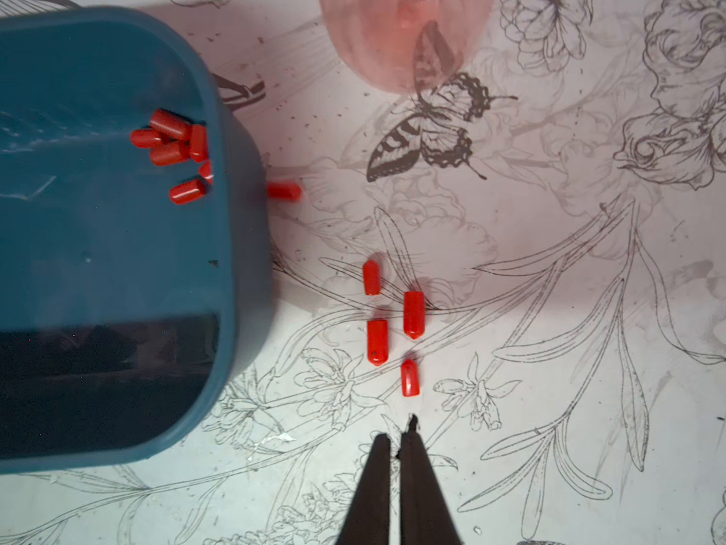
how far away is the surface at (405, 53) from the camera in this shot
Approx. 18.4 cm.

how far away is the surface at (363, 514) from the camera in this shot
Approx. 6.7 cm.

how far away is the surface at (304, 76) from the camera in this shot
Approx. 19.3 cm.

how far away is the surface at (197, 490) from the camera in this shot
Approx. 20.1 cm.

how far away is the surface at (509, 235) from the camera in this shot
Approx. 17.4 cm.

